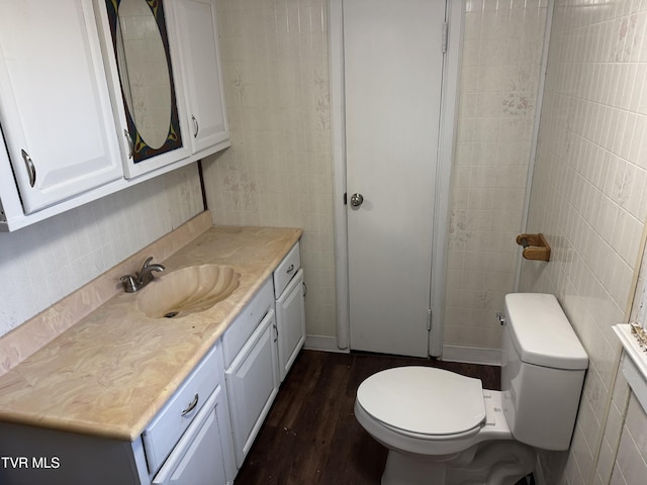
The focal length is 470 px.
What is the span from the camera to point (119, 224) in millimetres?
1872

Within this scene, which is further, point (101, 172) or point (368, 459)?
point (368, 459)

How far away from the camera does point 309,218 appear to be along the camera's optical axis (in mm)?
2479

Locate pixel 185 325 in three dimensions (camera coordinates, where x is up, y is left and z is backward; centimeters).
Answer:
(-28, 46, -157)

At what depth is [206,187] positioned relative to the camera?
99.6 inches

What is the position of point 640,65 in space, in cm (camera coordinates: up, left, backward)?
(41, -73, -108)

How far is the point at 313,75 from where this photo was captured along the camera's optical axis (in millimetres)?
2213

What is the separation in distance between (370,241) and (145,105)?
50.4 inches

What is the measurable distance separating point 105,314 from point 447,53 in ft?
5.78

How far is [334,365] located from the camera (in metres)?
2.64

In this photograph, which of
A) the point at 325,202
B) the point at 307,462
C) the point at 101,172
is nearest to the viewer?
the point at 101,172

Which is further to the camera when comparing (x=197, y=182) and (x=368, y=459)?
(x=197, y=182)

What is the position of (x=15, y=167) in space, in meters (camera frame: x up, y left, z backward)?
(0.18, 0.75, -1.14)

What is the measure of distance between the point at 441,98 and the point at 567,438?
4.77 feet

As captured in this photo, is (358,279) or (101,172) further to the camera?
(358,279)

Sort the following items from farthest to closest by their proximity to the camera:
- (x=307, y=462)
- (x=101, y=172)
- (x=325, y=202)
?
(x=325, y=202), (x=307, y=462), (x=101, y=172)

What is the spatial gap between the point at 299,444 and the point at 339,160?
52.9 inches

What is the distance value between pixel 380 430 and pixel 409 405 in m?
0.14

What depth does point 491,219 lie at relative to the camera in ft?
7.50

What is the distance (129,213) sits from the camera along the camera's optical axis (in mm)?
1931

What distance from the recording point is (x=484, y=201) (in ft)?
7.43

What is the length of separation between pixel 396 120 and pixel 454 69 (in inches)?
13.1

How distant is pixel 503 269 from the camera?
2.37 m
